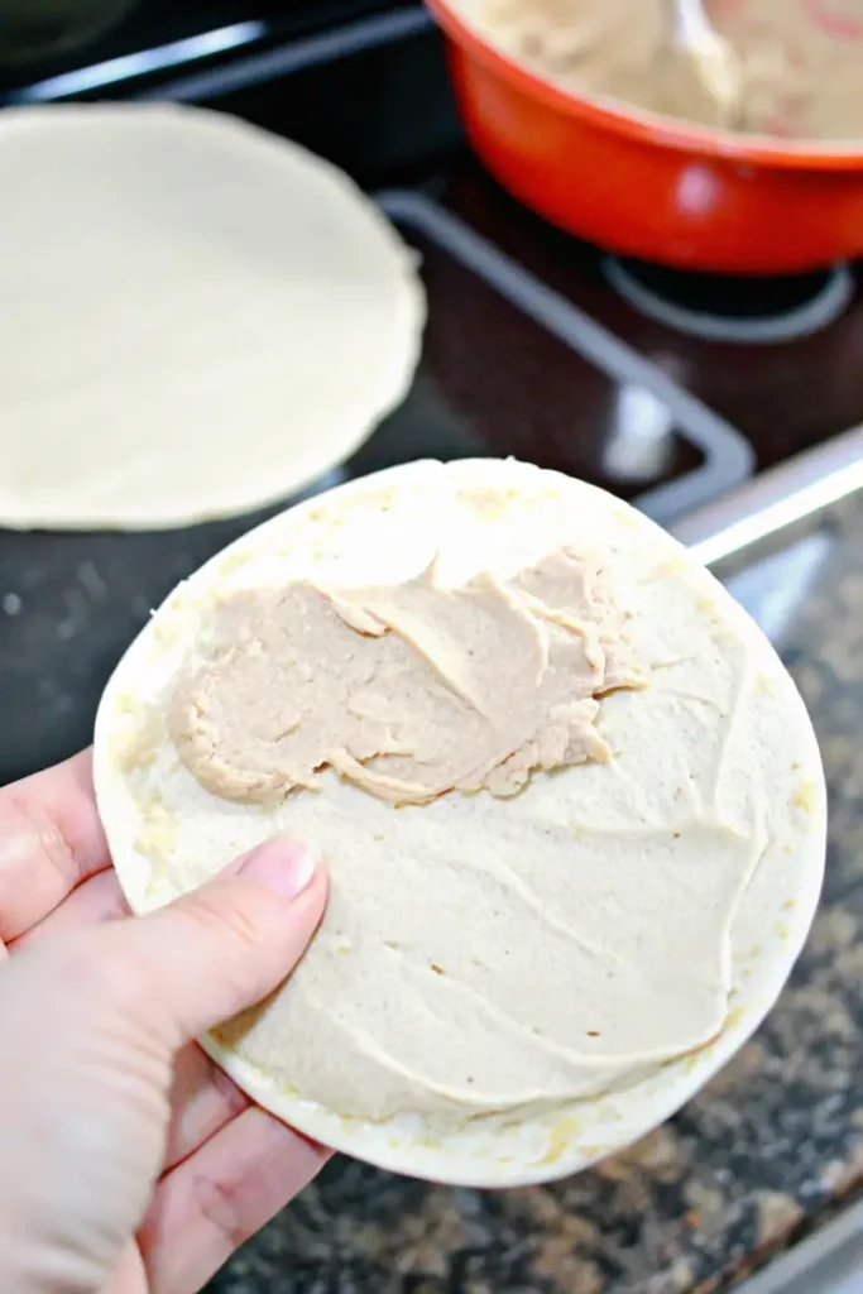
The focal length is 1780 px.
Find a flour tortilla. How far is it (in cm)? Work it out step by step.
Location: (540, 838)
Edges: (152, 626), (777, 987)
Size in the image = √((777 − 152)² + (987 − 626)²) = 722 px
Physical size ≈ 14.5 cm
Depth = focal length × physical size / size in the image = 1780 × 14.5 / 722 = 35.7 cm
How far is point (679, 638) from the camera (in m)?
0.376
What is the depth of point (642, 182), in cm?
49.9
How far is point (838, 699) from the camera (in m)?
0.450
